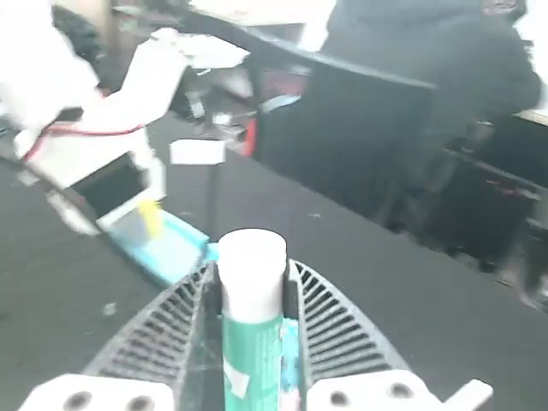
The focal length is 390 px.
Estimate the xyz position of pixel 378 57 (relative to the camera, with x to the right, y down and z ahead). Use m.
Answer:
(0.188, -0.288, 0.752)

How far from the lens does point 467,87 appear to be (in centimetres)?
71.6

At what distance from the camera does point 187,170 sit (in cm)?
56.4

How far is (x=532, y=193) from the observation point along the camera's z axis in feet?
4.104

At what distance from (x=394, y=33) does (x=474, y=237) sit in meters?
0.956

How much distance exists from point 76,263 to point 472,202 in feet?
4.304

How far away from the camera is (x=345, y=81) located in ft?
2.386

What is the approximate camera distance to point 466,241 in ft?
4.733

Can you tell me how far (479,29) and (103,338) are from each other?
73.8cm

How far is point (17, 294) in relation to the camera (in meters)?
0.360

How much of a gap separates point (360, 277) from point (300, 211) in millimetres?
128

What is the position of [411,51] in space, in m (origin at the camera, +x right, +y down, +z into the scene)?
(0.244, -0.290, 0.730)

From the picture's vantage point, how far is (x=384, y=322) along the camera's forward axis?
40.1 cm

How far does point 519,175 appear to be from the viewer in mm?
1268

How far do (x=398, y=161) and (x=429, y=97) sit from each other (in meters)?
0.144

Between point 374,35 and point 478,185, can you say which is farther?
point 478,185

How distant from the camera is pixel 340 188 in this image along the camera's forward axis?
0.867 metres

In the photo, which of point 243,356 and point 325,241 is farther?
point 325,241

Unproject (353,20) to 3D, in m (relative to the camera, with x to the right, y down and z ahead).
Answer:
(0.143, -0.371, 0.777)

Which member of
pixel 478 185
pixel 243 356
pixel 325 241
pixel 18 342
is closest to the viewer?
pixel 243 356

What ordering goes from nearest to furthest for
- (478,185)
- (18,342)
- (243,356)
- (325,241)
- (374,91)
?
(243,356)
(18,342)
(325,241)
(374,91)
(478,185)

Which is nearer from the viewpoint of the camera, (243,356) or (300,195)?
(243,356)

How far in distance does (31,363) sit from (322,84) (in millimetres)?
642
